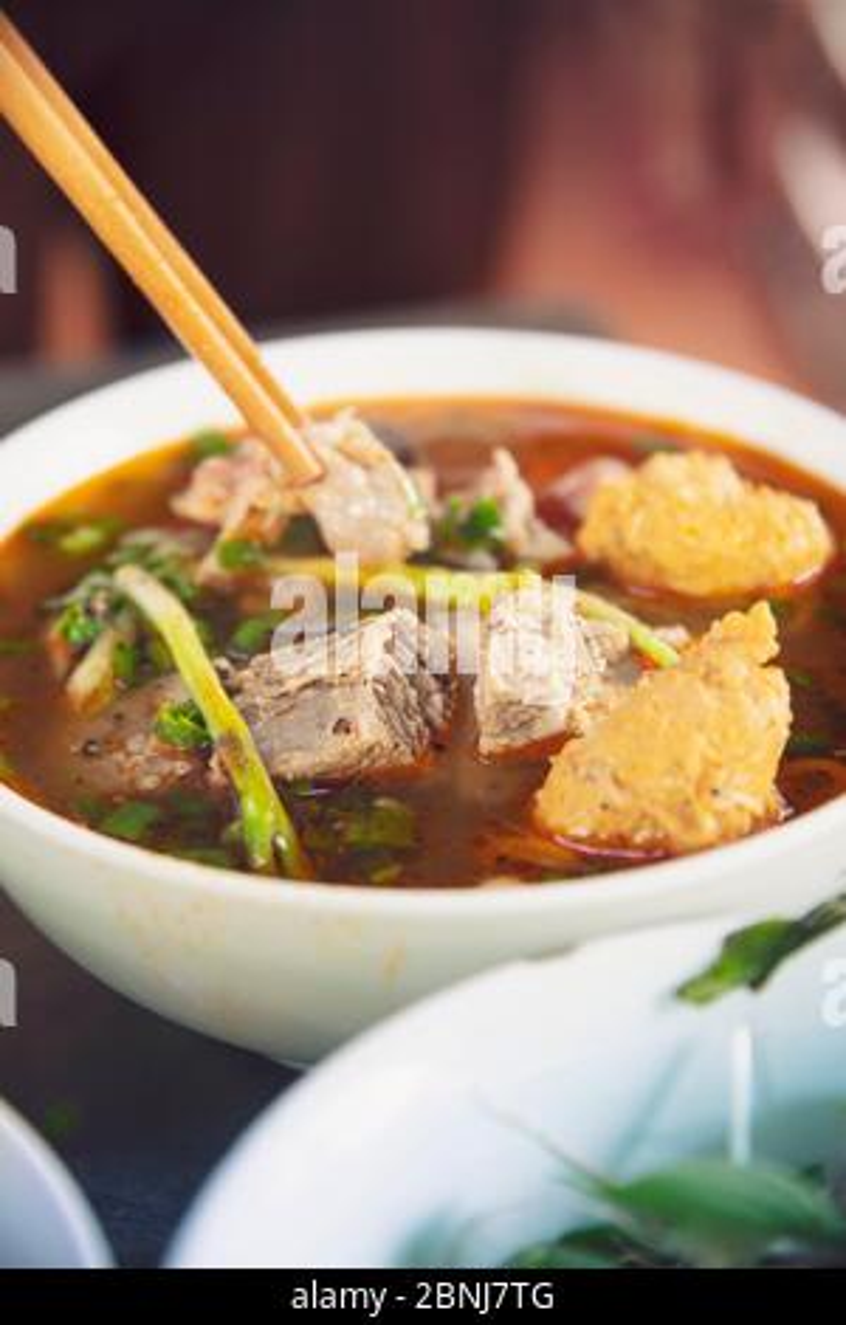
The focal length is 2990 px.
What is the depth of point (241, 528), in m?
0.695
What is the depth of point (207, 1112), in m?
0.602
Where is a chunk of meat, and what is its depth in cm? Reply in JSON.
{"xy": [681, 751], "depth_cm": 57.9}
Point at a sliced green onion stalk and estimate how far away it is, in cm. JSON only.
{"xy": [472, 593], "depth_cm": 65.8}
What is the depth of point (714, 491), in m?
0.682
